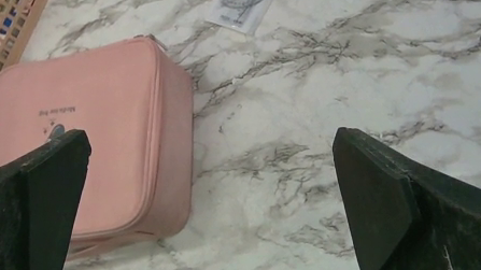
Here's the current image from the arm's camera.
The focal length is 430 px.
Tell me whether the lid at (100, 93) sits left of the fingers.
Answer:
Yep.
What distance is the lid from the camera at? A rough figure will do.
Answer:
The camera is 482 mm from the lid.
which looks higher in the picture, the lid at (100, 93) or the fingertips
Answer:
In the picture, the lid at (100, 93) appears higher than the fingertips.
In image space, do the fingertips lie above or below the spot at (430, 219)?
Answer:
In the frame, the fingertips are above the spot at (430, 219).
